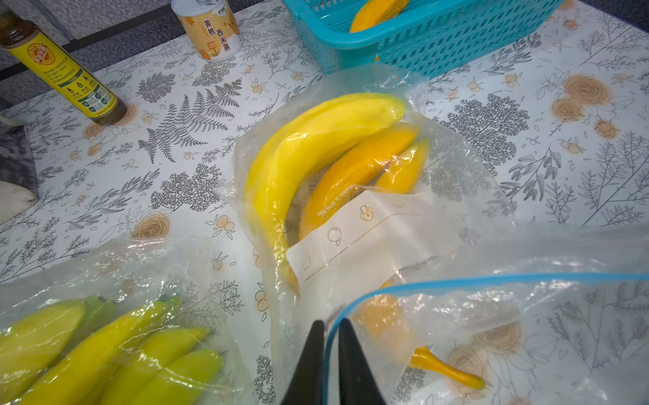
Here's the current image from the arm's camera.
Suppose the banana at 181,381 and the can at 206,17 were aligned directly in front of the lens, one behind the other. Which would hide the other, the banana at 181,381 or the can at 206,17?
the banana

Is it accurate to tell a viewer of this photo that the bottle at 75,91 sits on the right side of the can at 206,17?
no

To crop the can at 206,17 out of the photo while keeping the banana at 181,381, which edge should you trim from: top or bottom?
top

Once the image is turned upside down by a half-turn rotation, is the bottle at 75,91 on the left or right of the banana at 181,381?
right

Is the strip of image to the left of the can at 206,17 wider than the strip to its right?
no

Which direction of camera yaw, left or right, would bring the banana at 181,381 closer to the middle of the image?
left

